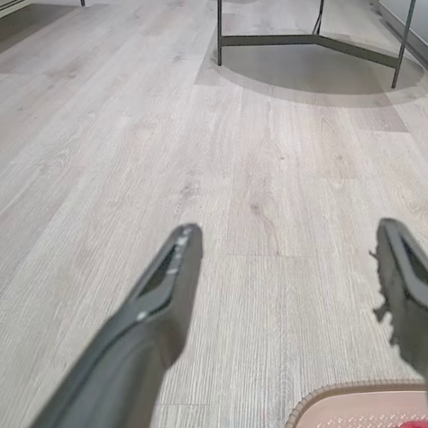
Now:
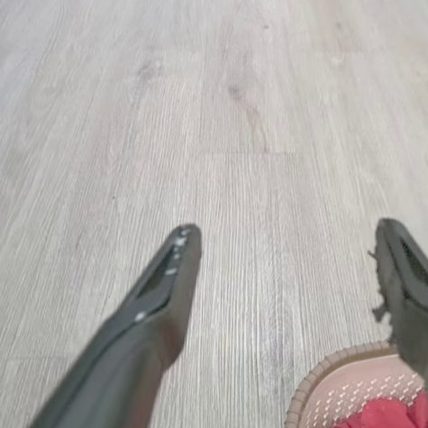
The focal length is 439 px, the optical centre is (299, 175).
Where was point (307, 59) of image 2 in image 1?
[314, 184]
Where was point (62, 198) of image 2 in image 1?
[119, 285]
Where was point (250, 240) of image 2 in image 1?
[263, 322]
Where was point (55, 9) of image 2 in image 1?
[118, 141]
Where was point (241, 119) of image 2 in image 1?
[259, 229]
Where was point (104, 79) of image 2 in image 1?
[154, 196]
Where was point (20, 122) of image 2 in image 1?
[89, 227]
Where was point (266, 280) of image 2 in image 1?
[274, 354]
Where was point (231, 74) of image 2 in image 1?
[253, 194]
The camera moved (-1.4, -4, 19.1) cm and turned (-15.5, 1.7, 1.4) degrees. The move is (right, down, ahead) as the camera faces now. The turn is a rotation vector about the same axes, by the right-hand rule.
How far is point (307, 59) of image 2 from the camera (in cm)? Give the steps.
In image 1: (314, 184)
Lens distortion: small
With the camera's turn undone = (314, 184) rotated by (15.5, -1.7, -1.4) degrees = (300, 63)
Parallax in x = 300 - 307 = -7 px, too small to triangulate
Depth ≈ 88.1 cm
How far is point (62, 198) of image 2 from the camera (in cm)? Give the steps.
In image 1: (119, 285)
Lens distortion: small
With the camera's turn undone = (119, 285) rotated by (15.5, -1.7, -1.4) degrees = (111, 169)
Parallax in x = 111 - 62 = 49 px
Pixels from centre = 111 - 299 = -188 px
Depth = (focal length × move right - pixels from centre × move ahead) / parallax = (439 × (-1.4) - (-188) × 19.1) / 49 = (-614.6 - (-3590.8)) / 49 = 2976.2 / 49 = 60.7 cm
